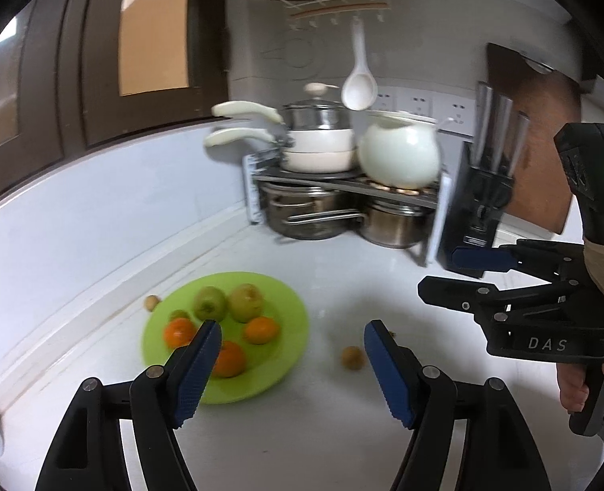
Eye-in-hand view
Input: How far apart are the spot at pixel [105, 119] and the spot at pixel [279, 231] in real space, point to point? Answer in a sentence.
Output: The 3D distance between the spot at pixel [105, 119] and the spot at pixel [279, 231] comes to 420 mm.
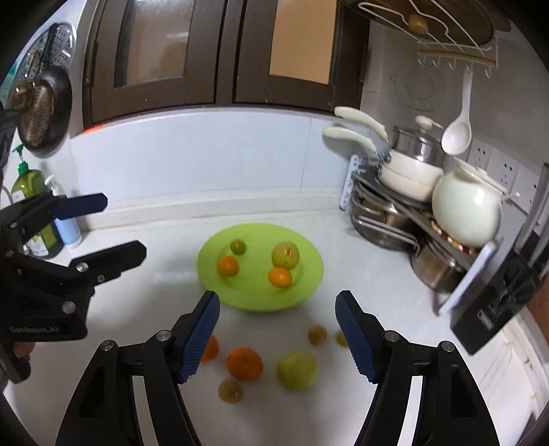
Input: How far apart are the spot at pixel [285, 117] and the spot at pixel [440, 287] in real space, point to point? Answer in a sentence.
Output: The 3D distance between the spot at pixel [285, 117] and the spot at pixel [440, 287] comes to 498 mm.
